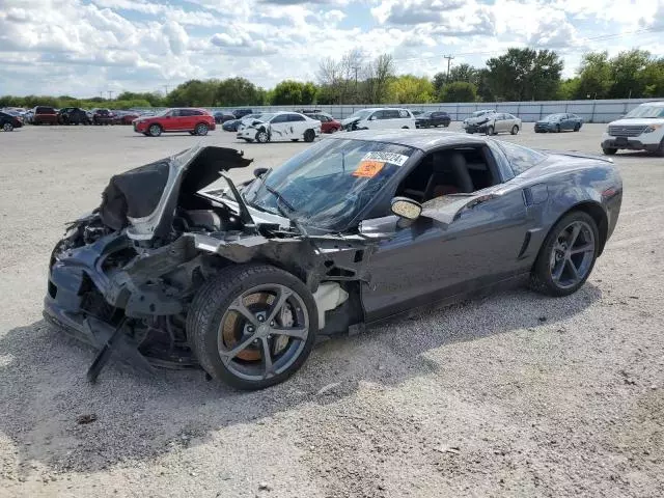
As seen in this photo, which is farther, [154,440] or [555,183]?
[555,183]

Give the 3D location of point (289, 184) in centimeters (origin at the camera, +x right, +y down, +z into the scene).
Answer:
(-32, -50, 414)

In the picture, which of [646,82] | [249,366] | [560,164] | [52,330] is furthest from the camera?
[646,82]

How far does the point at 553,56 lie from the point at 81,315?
284 ft

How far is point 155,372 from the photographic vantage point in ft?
9.96

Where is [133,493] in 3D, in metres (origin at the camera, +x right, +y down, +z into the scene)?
(-0.86, 1.06, 2.35)

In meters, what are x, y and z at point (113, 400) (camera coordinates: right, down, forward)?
(-1.23, 0.85, 3.04)

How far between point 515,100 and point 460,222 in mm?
81671

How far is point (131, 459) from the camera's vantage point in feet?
8.43

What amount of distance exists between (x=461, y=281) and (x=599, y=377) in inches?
42.8

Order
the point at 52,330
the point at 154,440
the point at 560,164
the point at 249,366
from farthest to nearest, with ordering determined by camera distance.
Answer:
the point at 560,164, the point at 52,330, the point at 249,366, the point at 154,440

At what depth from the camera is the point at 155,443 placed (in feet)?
8.80

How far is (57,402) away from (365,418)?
5.63ft

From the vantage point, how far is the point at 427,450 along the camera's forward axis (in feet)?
8.71

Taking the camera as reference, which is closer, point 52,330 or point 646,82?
point 52,330

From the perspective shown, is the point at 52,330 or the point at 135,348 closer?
the point at 135,348

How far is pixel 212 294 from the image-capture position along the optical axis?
2.91 m

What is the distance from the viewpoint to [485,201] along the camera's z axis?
3.98m

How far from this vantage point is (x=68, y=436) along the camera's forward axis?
8.95 ft

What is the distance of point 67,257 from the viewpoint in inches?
141

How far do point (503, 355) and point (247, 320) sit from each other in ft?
5.79

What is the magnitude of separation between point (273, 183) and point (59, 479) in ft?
8.31

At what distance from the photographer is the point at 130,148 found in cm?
2081
